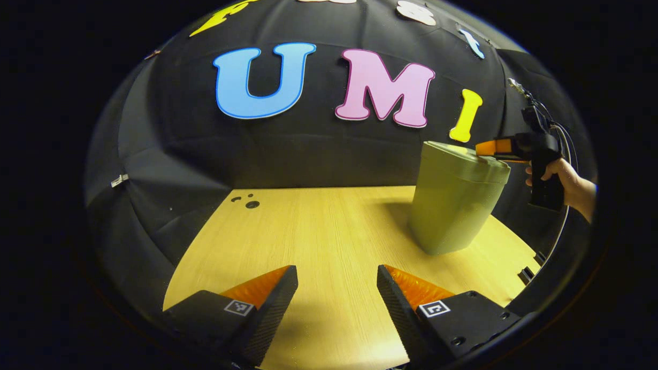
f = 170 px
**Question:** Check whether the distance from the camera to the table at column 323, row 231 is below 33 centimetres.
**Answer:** No.

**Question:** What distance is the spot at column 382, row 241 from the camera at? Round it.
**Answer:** From the viewpoint of this photo, the spot at column 382, row 241 is 43 centimetres away.

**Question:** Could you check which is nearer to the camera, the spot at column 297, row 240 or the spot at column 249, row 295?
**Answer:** Of the spot at column 297, row 240 and the spot at column 249, row 295, the shallower in depth is the spot at column 249, row 295.

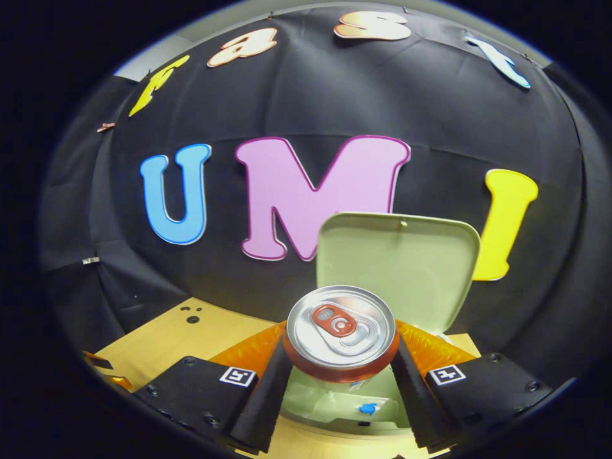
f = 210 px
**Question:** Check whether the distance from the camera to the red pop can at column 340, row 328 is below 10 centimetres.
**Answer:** Yes.

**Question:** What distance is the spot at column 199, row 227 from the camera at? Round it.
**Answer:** From the viewpoint of this photo, the spot at column 199, row 227 is 50 centimetres away.

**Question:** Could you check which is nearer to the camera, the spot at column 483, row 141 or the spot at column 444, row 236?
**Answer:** Of the spot at column 483, row 141 and the spot at column 444, row 236, the shallower in depth is the spot at column 444, row 236.

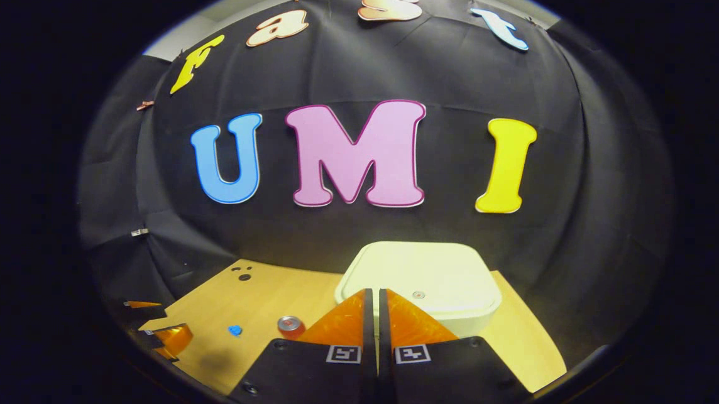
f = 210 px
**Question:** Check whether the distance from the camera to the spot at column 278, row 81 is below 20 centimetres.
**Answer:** No.

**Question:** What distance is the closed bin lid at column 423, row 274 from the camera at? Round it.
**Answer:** From the viewpoint of this photo, the closed bin lid at column 423, row 274 is 24 centimetres away.

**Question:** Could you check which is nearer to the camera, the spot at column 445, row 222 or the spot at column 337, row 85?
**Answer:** Of the spot at column 445, row 222 and the spot at column 337, row 85, the shallower in depth is the spot at column 337, row 85.

